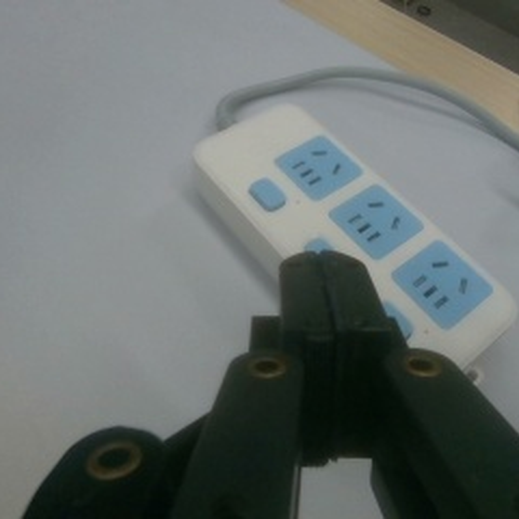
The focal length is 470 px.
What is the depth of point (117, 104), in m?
0.301
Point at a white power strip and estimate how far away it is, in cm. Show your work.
Location: (295, 193)
Opposite edges: (221, 132), (475, 358)
Apparent size = √((475 − 221)² + (358 − 132)²) = 340 px
Physical size ≈ 16.5 cm
Distance = focal length × physical size ÷ apparent size = 470 × 16.5 ÷ 340 = 22.8 cm
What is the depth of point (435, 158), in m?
0.292
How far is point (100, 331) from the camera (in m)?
0.218
